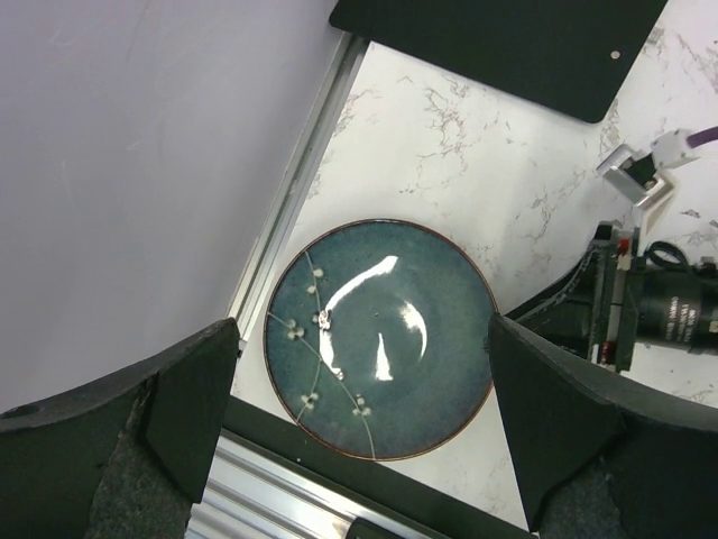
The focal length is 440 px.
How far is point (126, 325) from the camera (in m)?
0.35
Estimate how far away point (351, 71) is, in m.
0.48
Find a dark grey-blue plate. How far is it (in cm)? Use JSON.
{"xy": [379, 313], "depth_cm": 41.1}
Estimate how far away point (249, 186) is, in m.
0.45
